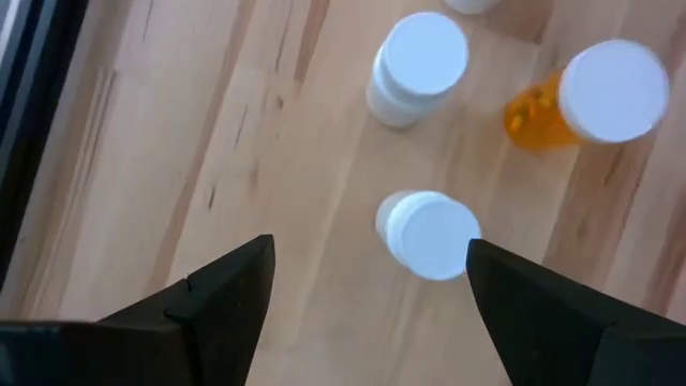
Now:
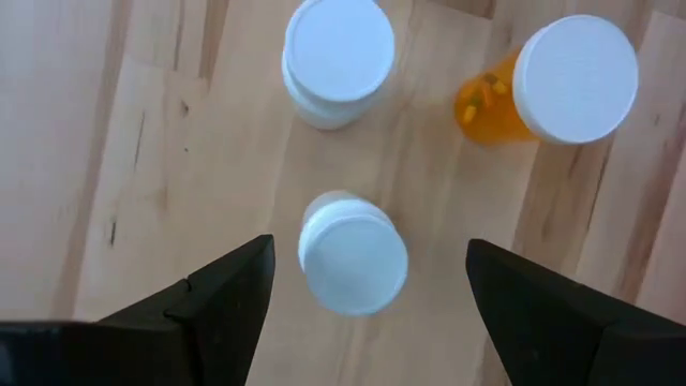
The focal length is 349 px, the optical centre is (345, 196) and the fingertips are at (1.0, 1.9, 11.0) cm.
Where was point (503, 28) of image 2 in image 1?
[549, 52]
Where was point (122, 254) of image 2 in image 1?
[217, 219]
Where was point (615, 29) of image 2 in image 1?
[648, 53]
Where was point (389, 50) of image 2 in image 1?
[461, 59]
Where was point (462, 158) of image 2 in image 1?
[508, 161]
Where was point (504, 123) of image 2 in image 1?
[546, 132]
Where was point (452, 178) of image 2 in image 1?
[498, 179]
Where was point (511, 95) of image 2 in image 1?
[556, 104]
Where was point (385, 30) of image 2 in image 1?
[460, 42]
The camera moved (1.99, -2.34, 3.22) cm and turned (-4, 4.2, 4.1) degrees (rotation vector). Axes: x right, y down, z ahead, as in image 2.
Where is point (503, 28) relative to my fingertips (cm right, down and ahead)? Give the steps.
In image 1: (549, 52)
Lens distortion: small
Without the rotation = (549, 52) rotated by (4, -4.2, -4.1) degrees = (511, 15)
Disparity in y = 15 − 28 = -13 px
Pixels from centre = 15 − 196 = -181 px
Depth = (focal length × move down − pixels from centre × move ahead) / disparity = (349 × (-2.34) − (-181) × 3.22) / (-13) = (-816.66 − (-582.82)) / (-13) = -233.84 / (-13) = 18.0 cm
Right of the camera = (x − centre x) × depth / focal length = (503 − 345) × 18.0 / 349 = 8.1 cm
Down from the camera = (y − centre y) × depth / focal length = (28 − 196) × 18.0 / 349 = -8.7 cm
Offset = (right, down, depth) − fingertips = (8.1, -8.7, 18.0) − (1.0, 1.9, 11.0) = (7.1, -10.6, 7.0) cm
Between the fingers? no
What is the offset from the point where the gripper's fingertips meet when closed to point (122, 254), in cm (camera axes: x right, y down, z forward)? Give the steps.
In image 1: (217, 219)
Lens distortion: small
Without the rotation = (217, 219) rotated by (4, -4.2, -4.1) degrees = (189, 205)
Disparity in x = 189 − 122 = 67 px
Pixels from centre = 189 − 345 = -156 px
Depth = (focal length × move right − pixels from centre × move ahead) / disparity = (349 × 1.99 − (-156) × 3.22) / 67 = (694.51 − (-502.32)) / 67 = 1196.83 / 67 = 17.9 cm
Right of the camera ≈ -11.6 cm
Down from the camera ≈ 3.0 cm
Offset = (right, down, depth) − fingertips = (-11.6, 3.0, 17.9) − (1.0, 1.9, 11.0) = (-12.6, 1.1, 6.9) cm
Between the fingers? no
